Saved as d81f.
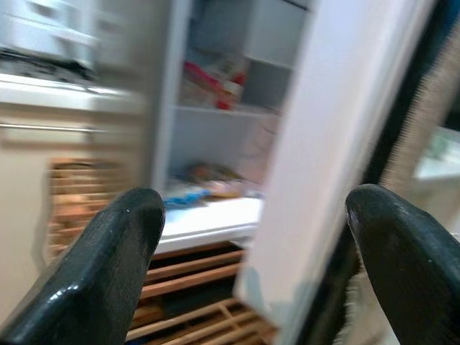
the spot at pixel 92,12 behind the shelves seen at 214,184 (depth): 33.2 cm.
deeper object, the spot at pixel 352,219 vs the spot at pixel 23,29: The spot at pixel 23,29.
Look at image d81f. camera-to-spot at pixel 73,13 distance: 88.4 cm.
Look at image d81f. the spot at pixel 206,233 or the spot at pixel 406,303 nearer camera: The spot at pixel 406,303.
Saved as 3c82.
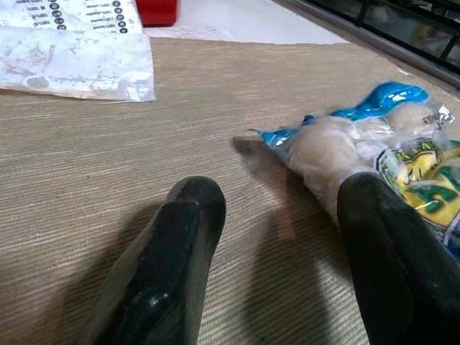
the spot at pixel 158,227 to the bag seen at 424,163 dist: 11.4 cm.
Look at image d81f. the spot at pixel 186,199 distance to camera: 55.7 cm.
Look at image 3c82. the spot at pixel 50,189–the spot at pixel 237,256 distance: 6.9 cm.
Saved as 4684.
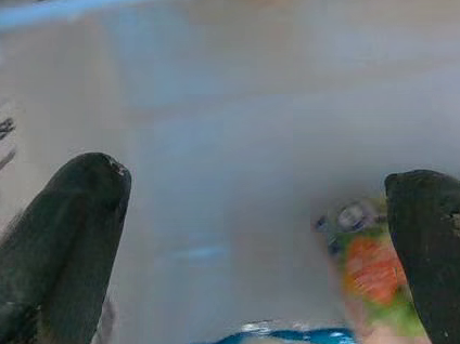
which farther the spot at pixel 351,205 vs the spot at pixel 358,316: The spot at pixel 351,205.
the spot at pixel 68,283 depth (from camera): 6.7 cm.
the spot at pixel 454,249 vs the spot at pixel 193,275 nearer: The spot at pixel 454,249.
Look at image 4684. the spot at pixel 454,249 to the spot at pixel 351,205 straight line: 18.7 cm.
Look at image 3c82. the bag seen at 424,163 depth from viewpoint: 13.5 cm.
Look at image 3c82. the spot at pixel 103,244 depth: 10.9 cm.
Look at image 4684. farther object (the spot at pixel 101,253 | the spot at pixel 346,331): The spot at pixel 346,331.
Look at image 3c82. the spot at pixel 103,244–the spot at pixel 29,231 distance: 2.3 cm.
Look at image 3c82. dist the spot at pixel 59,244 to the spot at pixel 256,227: 6.4 cm.
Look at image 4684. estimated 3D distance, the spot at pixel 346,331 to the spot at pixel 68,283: 17.2 cm.
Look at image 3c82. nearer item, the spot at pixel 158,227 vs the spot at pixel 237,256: The spot at pixel 158,227.
